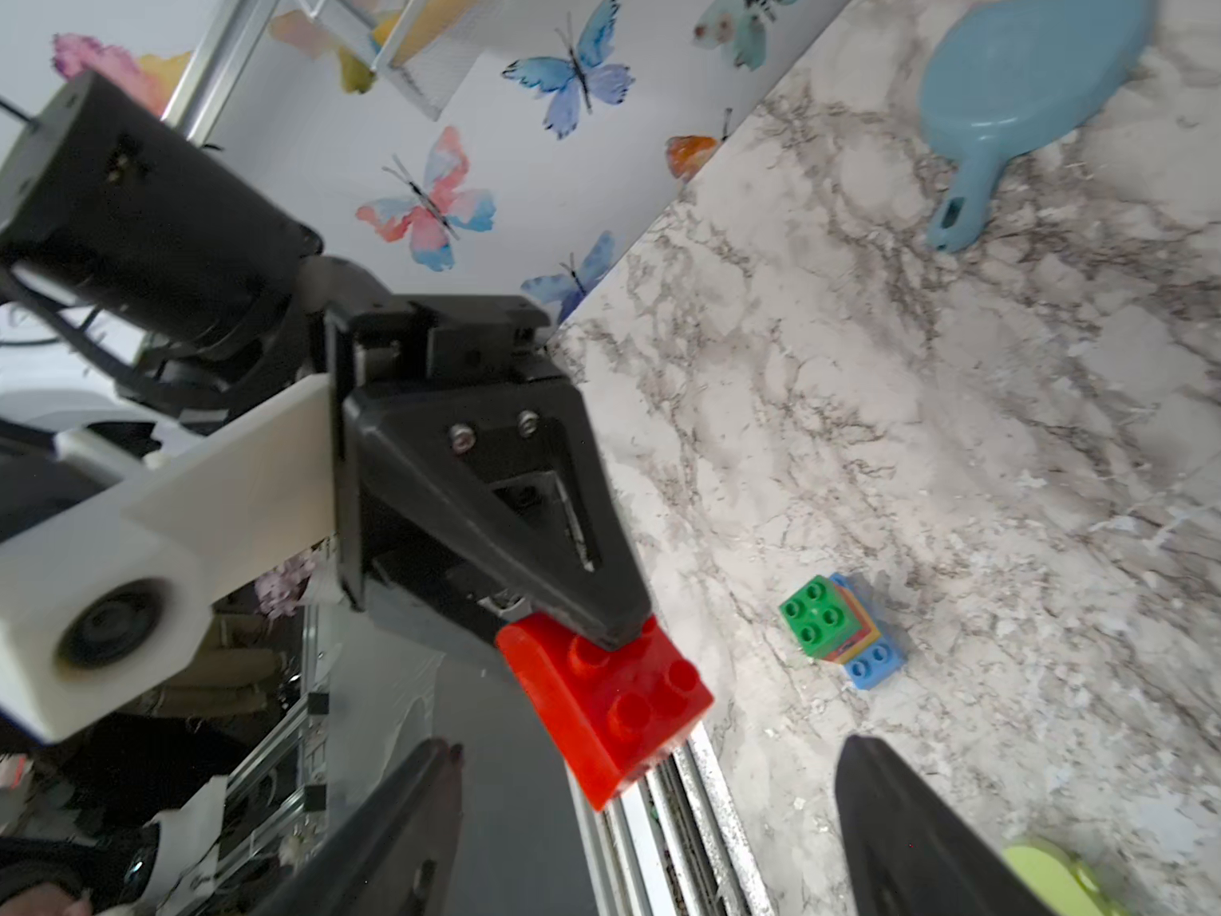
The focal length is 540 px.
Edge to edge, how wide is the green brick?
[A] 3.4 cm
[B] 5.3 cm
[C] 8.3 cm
[A] 3.4 cm
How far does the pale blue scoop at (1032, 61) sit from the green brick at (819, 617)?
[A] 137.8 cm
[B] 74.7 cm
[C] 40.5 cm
[C] 40.5 cm
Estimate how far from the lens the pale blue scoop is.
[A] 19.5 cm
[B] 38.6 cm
[B] 38.6 cm
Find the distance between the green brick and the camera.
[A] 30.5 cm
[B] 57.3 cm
[A] 30.5 cm
